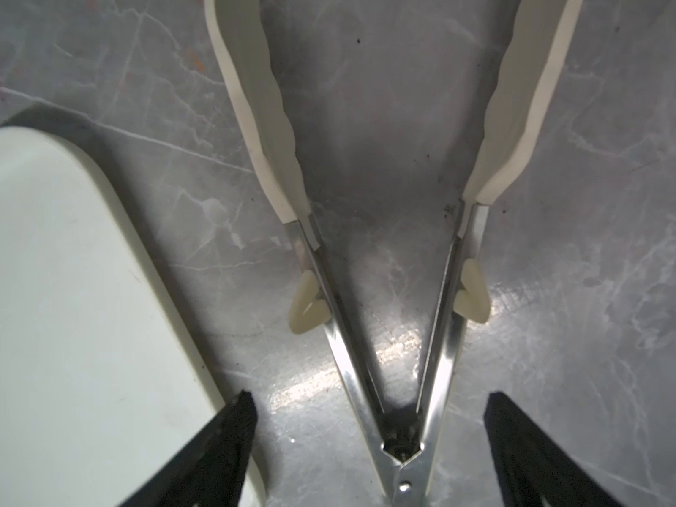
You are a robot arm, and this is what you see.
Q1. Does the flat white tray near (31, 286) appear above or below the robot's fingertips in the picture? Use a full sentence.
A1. In the picture, the flat white tray near (31, 286) is above the robot's fingertips.

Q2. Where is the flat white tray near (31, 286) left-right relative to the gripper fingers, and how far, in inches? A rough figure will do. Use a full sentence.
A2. Measured left/right from the fingertips, the flat white tray near (31, 286) sits 7 inches to the left.

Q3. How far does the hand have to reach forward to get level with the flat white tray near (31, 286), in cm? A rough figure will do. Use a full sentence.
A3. The forward distance from the fingertips along the gripper's axis to the flat white tray near (31, 286) is 6 centimetres.

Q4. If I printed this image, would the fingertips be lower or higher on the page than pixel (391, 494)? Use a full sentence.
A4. In the image, the fingertips appear higher than pixel (391, 494).

